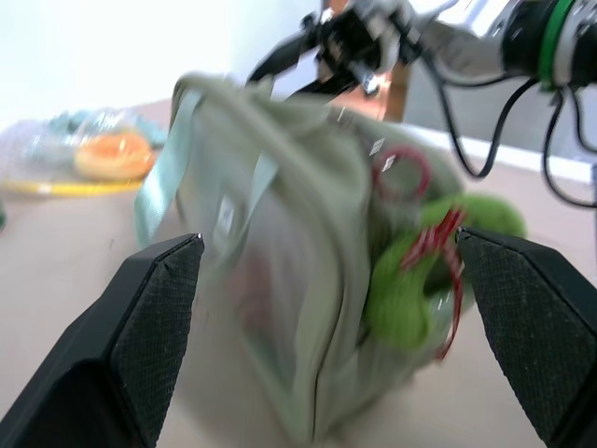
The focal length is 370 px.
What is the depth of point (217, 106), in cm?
20.9
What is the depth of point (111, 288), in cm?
6.9
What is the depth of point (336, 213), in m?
0.137
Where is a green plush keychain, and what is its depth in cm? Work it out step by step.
Pixel: (403, 289)
Edge pixels: (371, 330), (494, 198)
Apparent span = sqrt((494 - 371)**2 + (330 - 198)**2) = 180 px
Actual span ~ 7.7 cm
Depth = focal length * actual span / apparent span = 370 * 7.7 / 180 = 15.8 cm
